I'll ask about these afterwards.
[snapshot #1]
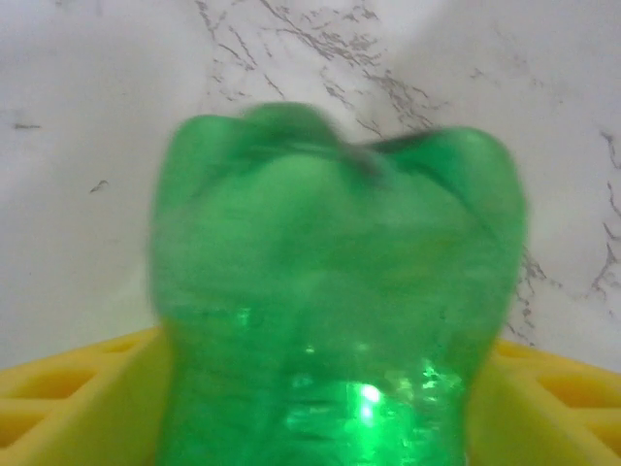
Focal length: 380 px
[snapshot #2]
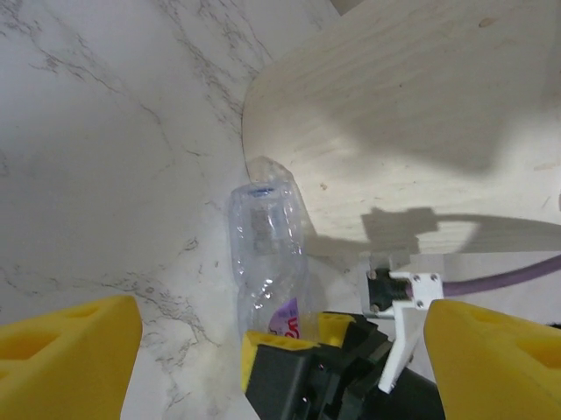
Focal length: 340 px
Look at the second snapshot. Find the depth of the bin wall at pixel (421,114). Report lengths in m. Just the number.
0.201
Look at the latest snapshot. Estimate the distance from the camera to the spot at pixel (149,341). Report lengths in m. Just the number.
0.214
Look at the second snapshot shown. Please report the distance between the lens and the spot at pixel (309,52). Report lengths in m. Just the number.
0.279
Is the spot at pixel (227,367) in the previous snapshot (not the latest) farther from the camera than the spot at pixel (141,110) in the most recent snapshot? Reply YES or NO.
NO
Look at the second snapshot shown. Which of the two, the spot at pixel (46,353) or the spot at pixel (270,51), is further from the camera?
spot at pixel (270,51)
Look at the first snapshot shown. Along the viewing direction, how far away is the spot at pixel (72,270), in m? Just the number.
0.103
